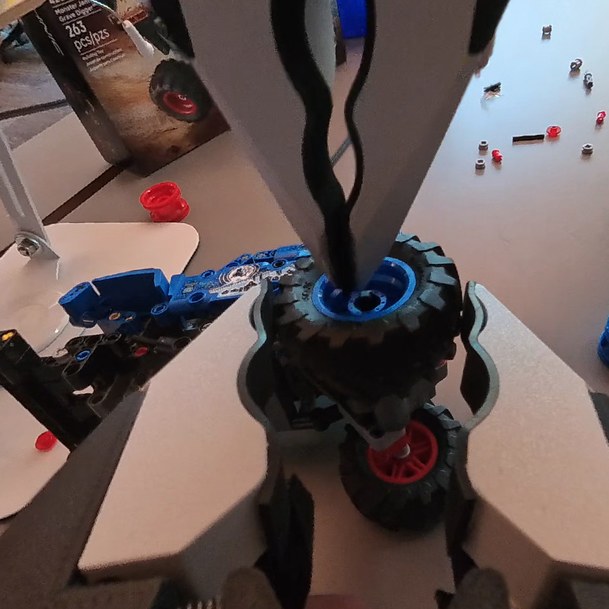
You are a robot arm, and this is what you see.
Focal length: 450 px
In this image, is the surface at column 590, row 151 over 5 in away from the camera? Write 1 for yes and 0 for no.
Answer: 1
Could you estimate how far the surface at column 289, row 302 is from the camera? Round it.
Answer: Around 5 in.
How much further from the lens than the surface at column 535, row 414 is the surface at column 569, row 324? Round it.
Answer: Estimated 6 in.
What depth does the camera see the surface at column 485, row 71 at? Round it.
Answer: Maybe 17 in.
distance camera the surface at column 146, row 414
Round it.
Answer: About 4 in.
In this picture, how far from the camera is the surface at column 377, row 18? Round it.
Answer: Roughly 3 in from the viewpoint.
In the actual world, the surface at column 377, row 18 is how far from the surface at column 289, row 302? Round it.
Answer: 3 in
